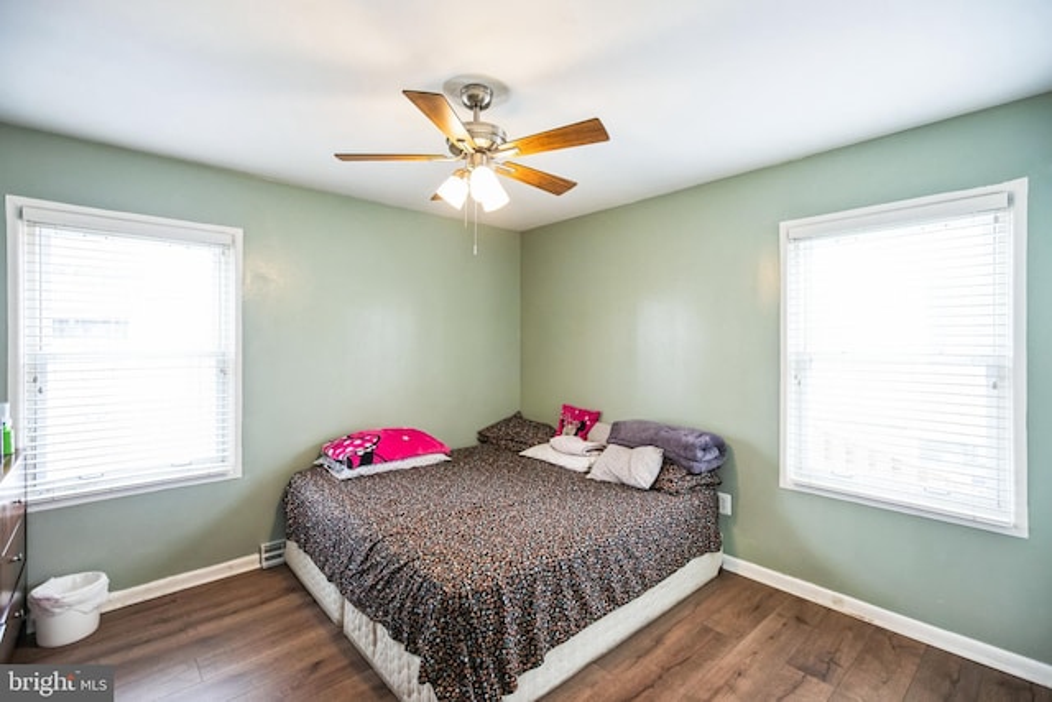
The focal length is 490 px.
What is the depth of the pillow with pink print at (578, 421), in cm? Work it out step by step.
Edge pixels: (560, 412), (599, 420)
Actual size ≈ 32.0 cm
Size in the image = √((599 - 560)² + (420 - 412)²) = 40 px
Depth = focal length × actual size / size in the image = 490 × 32.0 / 40 = 392.0 cm
